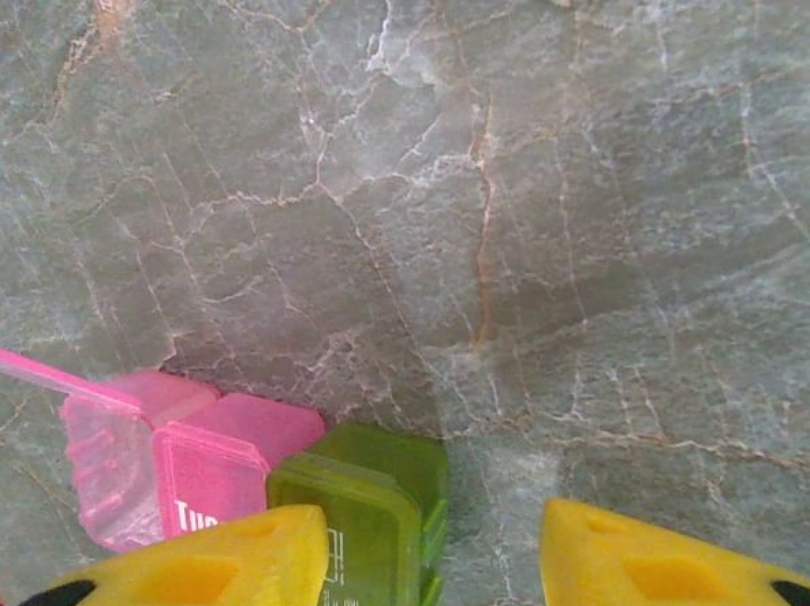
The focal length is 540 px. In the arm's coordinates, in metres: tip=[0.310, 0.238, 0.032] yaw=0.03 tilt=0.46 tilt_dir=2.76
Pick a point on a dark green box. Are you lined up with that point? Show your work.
Dark green box: pixel (364, 526)
Going straight down, the gripper lands at: (432, 523)
Error right in the picture: about -0.008 m
Error up in the picture: about 0.003 m
Picture right, in the arm's axes = (cos(yaw), sin(yaw)) = (cos(0.03), sin(0.03)) = (1.000, 0.030)
Picture up, in the arm's axes = (-sin(yaw), cos(yaw)) = (-0.030, 1.000)
Move = error right * picture right + error up * picture up = -0.008 * (1.000, 0.030) + 0.003 * (-0.030, 1.000) = (-0.008, 0.003) m
Goal = tip + move = (0.310, 0.238) + (-0.008, 0.003) = (0.302, 0.241) m
Distance to move = sqrt((-0.008)^2 + 0.003^2) = 0.009 m
Lined up (within 0.02 m)? 0.009 < 0.02, so yes
